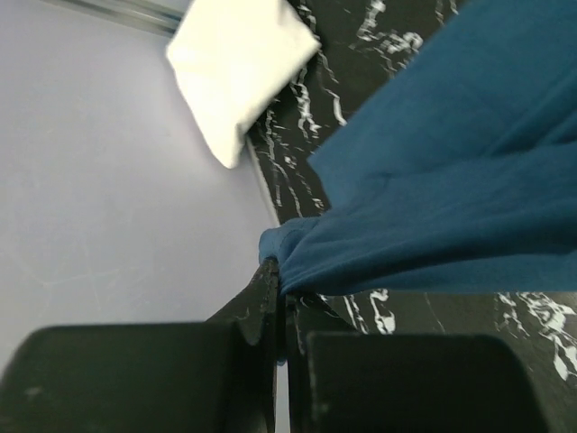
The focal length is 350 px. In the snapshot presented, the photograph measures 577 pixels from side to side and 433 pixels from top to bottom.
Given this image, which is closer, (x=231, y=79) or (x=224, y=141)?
(x=231, y=79)

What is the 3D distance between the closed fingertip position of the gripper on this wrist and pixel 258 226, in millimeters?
366

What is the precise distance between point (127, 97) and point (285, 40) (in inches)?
9.17

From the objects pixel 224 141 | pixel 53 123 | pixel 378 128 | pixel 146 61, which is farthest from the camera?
pixel 146 61

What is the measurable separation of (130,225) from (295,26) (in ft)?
0.961

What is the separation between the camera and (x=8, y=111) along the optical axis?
376 mm

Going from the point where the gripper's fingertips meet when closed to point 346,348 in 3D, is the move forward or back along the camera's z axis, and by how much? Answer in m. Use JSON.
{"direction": "back", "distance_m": 0.114}

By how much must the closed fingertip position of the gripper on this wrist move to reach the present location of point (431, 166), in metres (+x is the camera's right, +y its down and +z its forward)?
(0.119, -0.063, 0.139)

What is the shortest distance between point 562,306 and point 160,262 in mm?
382

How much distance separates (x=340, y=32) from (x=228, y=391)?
0.396 m

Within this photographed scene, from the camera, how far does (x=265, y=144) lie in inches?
18.52

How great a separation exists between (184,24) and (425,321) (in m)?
0.497

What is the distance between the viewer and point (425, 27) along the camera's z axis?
30.0cm

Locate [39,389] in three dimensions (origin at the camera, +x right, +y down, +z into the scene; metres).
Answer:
(-0.022, 0.015, 0.030)

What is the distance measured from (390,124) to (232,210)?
0.265 m

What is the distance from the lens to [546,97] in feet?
0.761

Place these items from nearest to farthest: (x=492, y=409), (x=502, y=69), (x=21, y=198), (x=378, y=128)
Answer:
(x=492, y=409) → (x=502, y=69) → (x=378, y=128) → (x=21, y=198)

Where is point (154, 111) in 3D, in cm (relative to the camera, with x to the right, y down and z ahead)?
(-19.1, -15.3, 49.3)

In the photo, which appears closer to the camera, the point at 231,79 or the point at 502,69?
the point at 502,69

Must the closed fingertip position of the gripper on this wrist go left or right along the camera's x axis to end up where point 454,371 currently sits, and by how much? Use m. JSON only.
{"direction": "right", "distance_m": 0.017}

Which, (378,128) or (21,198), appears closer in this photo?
(378,128)

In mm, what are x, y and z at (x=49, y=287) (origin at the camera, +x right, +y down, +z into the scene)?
(-232, 65, 336)

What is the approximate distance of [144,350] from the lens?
0.032 metres

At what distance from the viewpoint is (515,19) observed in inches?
9.55

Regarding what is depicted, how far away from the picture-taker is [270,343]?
79mm

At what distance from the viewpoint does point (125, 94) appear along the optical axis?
0.475 meters

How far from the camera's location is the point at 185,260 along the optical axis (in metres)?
0.432
